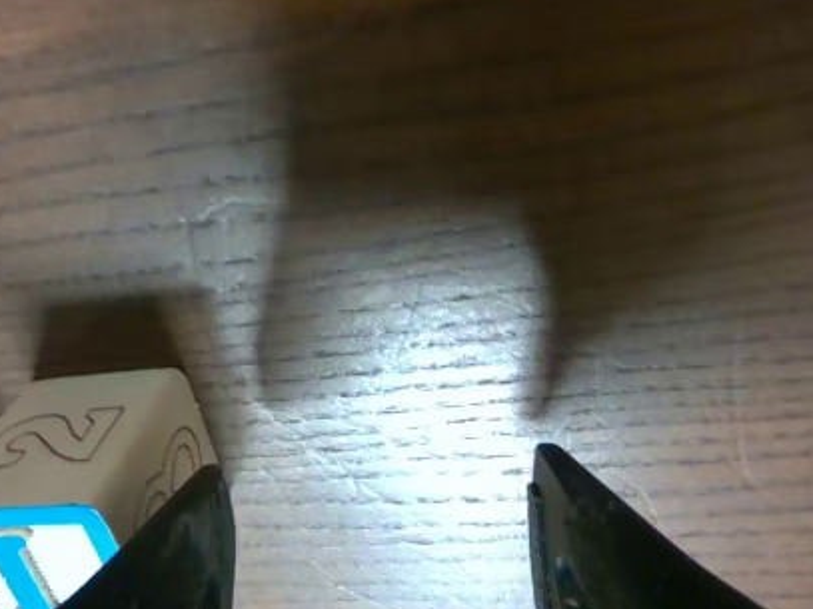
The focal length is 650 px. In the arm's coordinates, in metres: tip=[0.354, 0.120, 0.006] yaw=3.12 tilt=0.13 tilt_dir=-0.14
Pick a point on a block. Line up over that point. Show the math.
Block: pixel (96, 444)
Going straight down, the gripper lands at: (375, 441)
Offset right in the picture ≈ -0.038 m
Offset up in the picture ≈ 0.010 m
Picture right, in the arm's axes = (cos(yaw), sin(yaw)) = (cos(3.12), sin(3.12)) = (-1.000, 0.022)
Picture up, in the arm's axes = (-sin(yaw), cos(yaw)) = (-0.022, -1.000)
Move = offset right · picture right + offset up · picture up = -0.038 · (-1.000, 0.022) + 0.010 · (-0.022, -1.000) = (0.038, -0.011) m
Goal = tip + move = (0.354, 0.120) + (0.038, -0.011) = (0.392, 0.109) m
Length of the move = √(0.038² + (-0.011)²) = 0.040 m
Already lined up (within 0.02 m)? 0.040 ≥ 0.02, so no
